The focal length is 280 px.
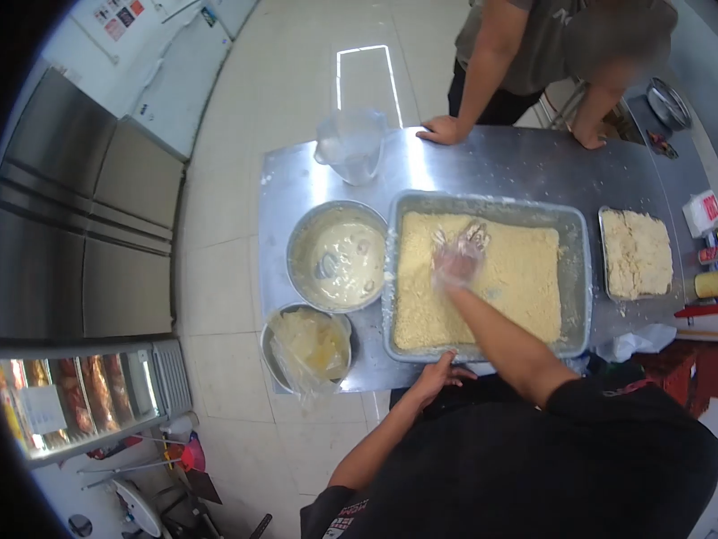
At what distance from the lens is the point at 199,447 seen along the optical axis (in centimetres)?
162.1

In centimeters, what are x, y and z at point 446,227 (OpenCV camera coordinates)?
(18.8, -9.1, 56.8)

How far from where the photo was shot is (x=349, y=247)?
68.1 centimetres

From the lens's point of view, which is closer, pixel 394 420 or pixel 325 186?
pixel 394 420

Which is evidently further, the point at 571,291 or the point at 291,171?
the point at 291,171

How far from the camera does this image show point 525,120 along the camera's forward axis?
1.47 meters

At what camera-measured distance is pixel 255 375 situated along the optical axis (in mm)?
1578

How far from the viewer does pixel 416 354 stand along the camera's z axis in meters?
0.50

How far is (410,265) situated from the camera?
1.799ft

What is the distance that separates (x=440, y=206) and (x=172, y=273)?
2.00m

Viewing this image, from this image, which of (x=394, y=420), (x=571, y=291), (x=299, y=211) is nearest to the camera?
(x=394, y=420)

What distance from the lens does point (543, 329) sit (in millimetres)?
543

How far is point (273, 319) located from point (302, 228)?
0.679 ft

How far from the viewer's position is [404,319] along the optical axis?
1.785 ft

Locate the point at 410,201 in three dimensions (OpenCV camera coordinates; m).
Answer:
(0.105, -0.142, 0.553)

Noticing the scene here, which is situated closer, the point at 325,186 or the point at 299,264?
the point at 299,264

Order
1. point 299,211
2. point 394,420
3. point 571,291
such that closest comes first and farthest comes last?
1. point 394,420
2. point 571,291
3. point 299,211

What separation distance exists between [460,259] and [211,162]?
6.646 ft

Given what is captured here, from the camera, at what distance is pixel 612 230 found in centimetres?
53.7

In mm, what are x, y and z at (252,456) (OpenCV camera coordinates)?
(-887, 1413, 1651)

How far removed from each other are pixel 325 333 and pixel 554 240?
612mm

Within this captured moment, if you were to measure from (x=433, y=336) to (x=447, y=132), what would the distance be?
54.0 cm

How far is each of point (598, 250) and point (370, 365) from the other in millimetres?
737
